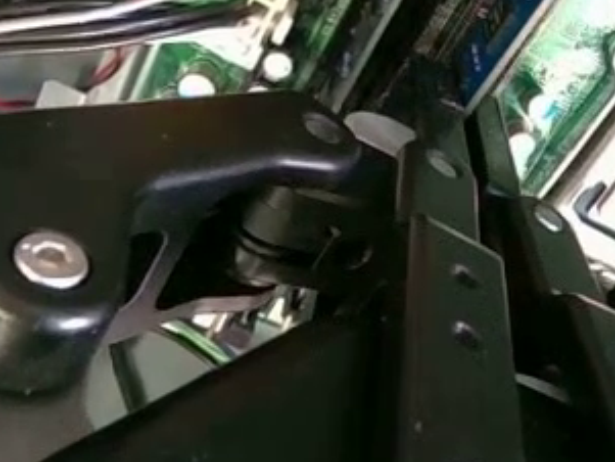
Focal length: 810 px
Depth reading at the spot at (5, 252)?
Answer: 76 millimeters.
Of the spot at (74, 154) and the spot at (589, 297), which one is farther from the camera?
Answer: The spot at (589, 297).
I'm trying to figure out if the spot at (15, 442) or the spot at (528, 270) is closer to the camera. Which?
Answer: The spot at (15, 442).
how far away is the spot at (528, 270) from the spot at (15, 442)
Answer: 70 millimeters.
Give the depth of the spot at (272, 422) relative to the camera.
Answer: 76 millimeters.
